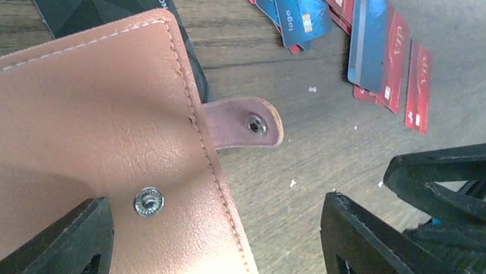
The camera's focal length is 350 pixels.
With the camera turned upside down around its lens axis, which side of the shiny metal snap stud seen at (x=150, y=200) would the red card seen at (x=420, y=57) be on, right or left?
left
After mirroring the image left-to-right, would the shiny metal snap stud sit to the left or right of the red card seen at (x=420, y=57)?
right
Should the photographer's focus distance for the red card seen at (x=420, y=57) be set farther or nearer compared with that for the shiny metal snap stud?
farther
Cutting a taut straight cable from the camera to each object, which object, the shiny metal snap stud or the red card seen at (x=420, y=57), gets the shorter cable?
the shiny metal snap stud
